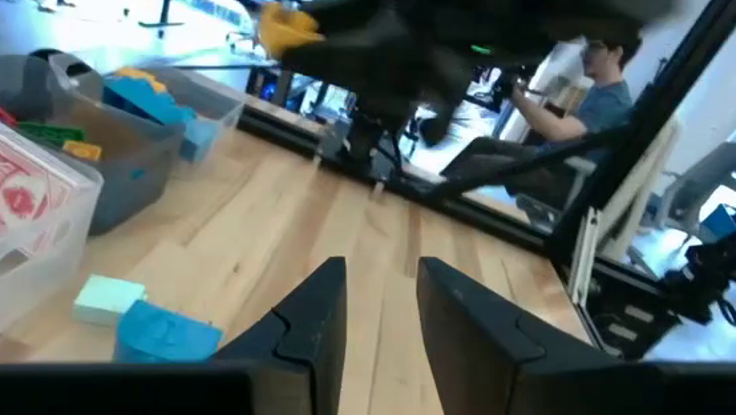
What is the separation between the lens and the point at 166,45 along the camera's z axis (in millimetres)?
3746

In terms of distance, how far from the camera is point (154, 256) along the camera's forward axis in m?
0.375

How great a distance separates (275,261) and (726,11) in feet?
2.061

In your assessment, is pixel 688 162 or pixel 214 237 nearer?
pixel 214 237

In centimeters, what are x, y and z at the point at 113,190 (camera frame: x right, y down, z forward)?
(-21.4, -1.4, 34.9)

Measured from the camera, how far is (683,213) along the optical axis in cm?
308.8

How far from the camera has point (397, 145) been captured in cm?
71.0

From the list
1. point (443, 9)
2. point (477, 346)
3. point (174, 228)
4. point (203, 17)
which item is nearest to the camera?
point (477, 346)

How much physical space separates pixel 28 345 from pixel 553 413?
1.065 ft

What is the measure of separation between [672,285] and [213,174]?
0.757 m

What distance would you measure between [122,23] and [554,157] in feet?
14.638

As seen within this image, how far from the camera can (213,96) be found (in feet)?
1.965

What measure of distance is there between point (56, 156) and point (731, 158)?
3.657m

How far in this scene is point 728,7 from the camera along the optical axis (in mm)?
547

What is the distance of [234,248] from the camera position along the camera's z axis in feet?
1.408

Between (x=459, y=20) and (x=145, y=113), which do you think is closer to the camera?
(x=459, y=20)

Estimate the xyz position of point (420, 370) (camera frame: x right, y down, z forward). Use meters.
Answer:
(0.046, 0.144, 0.384)

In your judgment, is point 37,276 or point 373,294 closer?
point 37,276

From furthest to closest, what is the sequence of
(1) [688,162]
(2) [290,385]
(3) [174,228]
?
1. (1) [688,162]
2. (3) [174,228]
3. (2) [290,385]

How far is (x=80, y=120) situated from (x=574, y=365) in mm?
528

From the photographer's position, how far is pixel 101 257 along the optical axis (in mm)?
349

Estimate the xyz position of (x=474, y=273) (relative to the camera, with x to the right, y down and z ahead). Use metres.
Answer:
(0.142, 0.087, 0.581)

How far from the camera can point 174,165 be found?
48.1 centimetres
